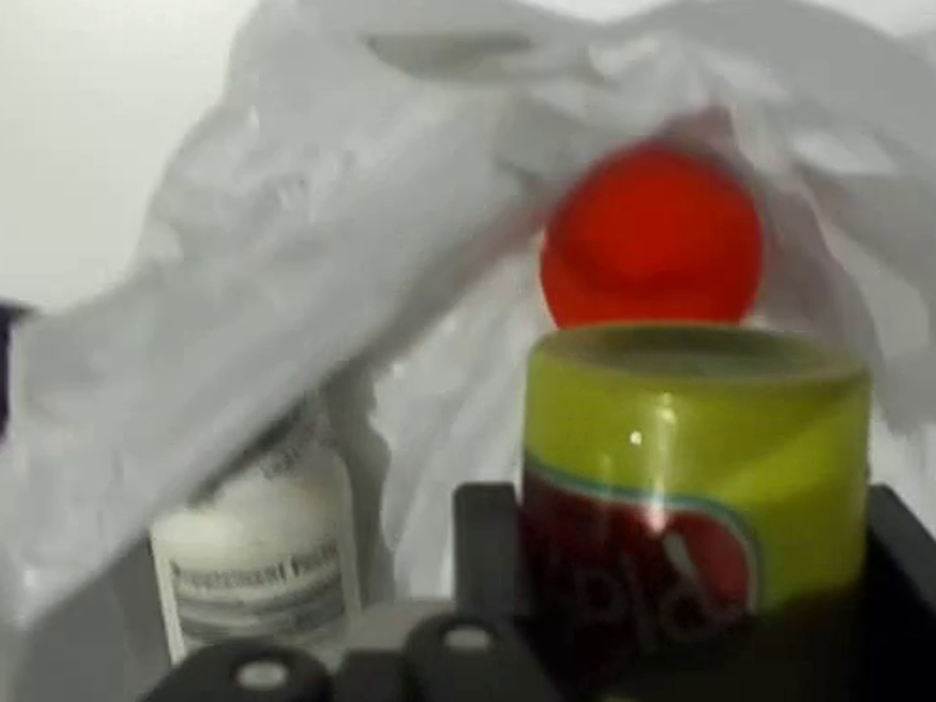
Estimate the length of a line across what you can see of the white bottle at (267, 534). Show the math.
Physical size ≈ 4.3 cm
Edge pixels: (153, 547), (350, 525)
Size in pixels = √((350 − 153)² + (547 − 525)²) = 198 px
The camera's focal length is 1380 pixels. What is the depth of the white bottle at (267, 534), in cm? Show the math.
Depth = focal length × physical size / size in pixels = 1380 × 4.3 / 198 = 30.0 cm
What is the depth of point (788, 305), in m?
0.290
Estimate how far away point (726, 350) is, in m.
0.152
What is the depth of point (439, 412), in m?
0.316
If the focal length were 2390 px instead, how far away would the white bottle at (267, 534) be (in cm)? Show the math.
Depth = focal length × physical size / size in pixels = 2390 × 4.3 / 198 = 51.9 cm
